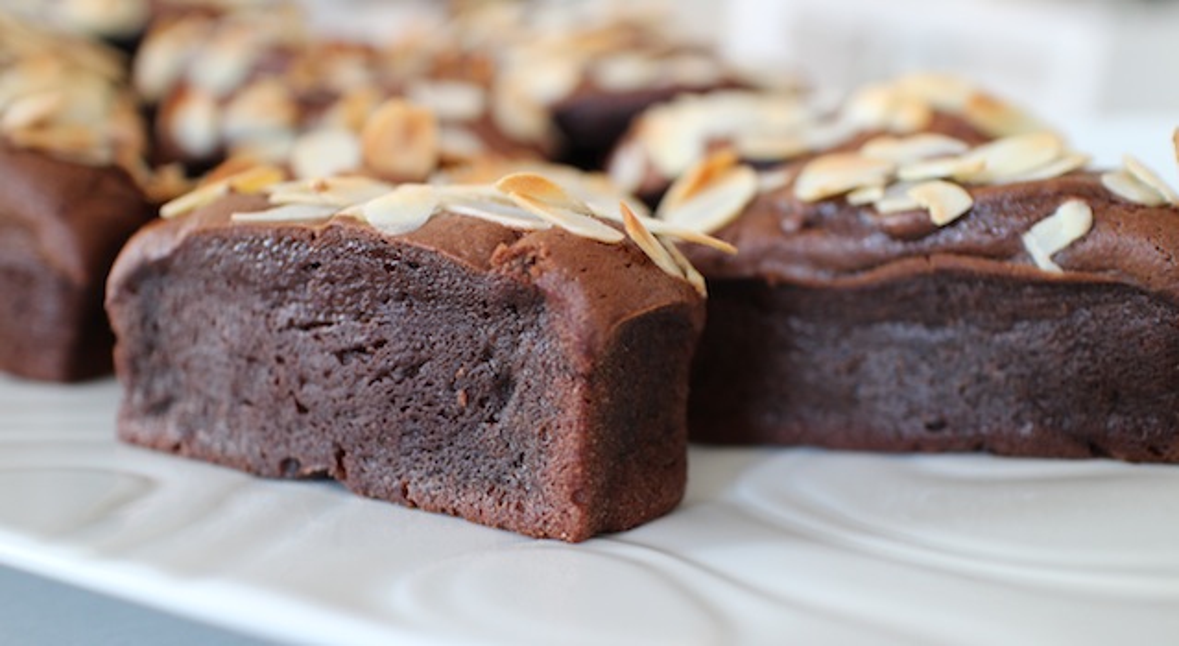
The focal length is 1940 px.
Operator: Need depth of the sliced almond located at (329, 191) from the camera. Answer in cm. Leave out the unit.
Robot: 26.1
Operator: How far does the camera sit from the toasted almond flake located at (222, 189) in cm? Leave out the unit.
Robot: 26.9
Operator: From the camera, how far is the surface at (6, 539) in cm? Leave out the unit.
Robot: 22.9
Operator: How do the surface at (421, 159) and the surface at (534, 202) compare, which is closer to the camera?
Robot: surface at (534, 202)
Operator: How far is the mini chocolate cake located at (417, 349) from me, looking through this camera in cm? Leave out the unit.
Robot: 24.7
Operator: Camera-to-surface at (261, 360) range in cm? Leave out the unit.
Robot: 25.8
